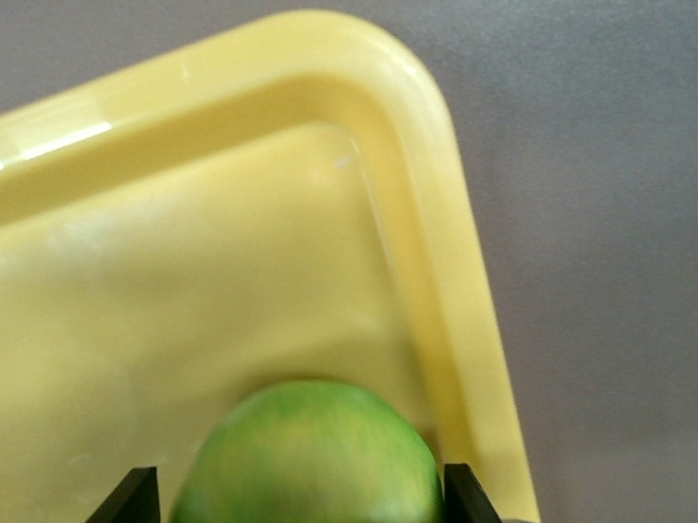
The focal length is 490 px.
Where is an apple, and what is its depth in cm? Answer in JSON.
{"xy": [307, 491], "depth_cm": 11.8}
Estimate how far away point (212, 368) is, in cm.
17.0
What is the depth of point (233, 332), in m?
0.165
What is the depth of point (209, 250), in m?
0.157
